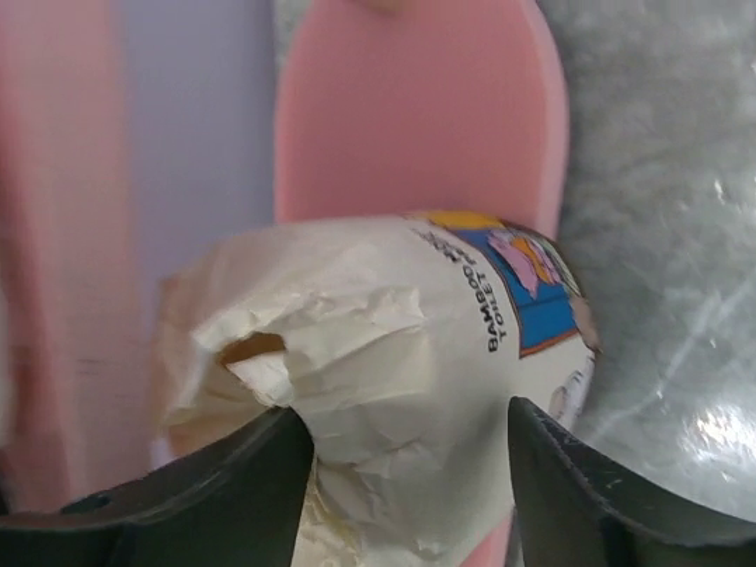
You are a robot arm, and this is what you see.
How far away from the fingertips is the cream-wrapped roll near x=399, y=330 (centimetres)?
Approx. 3.3 cm
